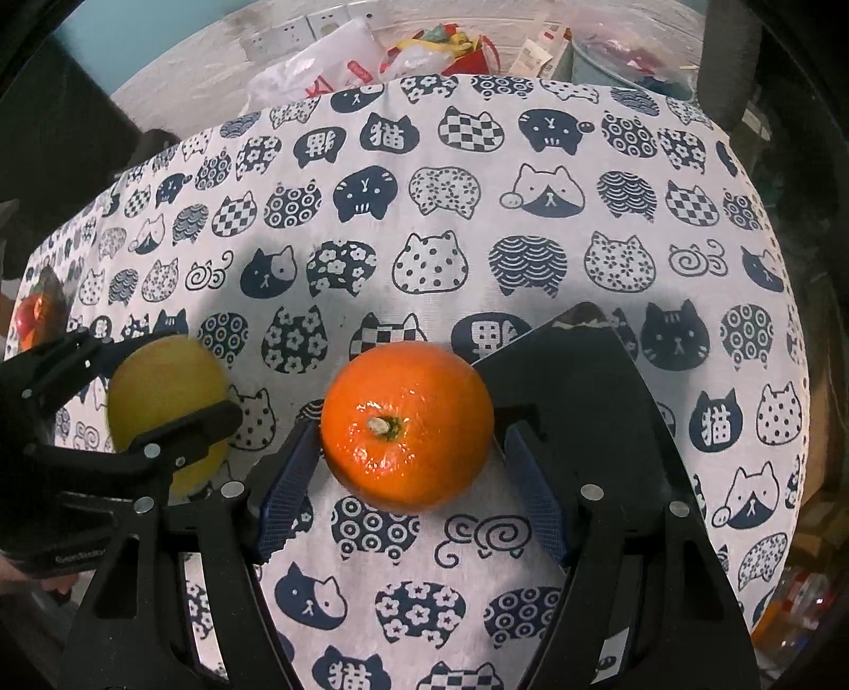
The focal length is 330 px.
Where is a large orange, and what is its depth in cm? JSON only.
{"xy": [408, 422], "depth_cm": 9.6}
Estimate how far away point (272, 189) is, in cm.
18.7
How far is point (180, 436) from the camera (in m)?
0.100
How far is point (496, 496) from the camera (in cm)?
13.0
